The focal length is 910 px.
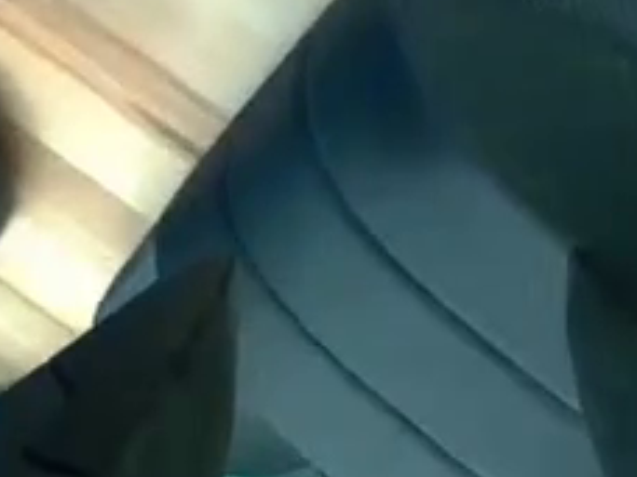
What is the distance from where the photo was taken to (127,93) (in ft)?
0.735

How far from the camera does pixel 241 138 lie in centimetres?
14.6

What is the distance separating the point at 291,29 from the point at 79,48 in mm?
64

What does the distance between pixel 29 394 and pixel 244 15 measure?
0.427 ft

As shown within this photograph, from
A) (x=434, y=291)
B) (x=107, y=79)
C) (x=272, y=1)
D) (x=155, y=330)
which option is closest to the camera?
(x=155, y=330)

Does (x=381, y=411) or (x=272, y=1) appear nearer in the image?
(x=381, y=411)

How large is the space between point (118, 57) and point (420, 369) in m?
0.116

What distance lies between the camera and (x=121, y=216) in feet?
0.865

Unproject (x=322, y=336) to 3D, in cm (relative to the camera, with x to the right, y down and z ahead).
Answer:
(0.1, 1.5, 14.4)

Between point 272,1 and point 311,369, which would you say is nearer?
point 311,369

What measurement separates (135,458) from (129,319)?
0.022 metres

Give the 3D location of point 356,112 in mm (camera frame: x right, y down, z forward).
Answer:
(5, -18, 127)

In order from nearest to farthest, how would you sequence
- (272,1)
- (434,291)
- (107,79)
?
(434,291), (272,1), (107,79)

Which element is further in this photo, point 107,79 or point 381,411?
point 107,79

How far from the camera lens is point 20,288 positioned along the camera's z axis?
0.329 m

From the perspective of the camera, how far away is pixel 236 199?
0.472 ft

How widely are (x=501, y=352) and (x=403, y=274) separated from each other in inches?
0.71

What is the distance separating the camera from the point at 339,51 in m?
0.129

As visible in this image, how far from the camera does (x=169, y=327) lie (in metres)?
0.083

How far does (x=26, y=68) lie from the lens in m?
0.235

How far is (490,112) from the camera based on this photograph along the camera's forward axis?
11.9 cm

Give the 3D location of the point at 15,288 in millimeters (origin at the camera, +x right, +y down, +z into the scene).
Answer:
(-108, 17, 331)
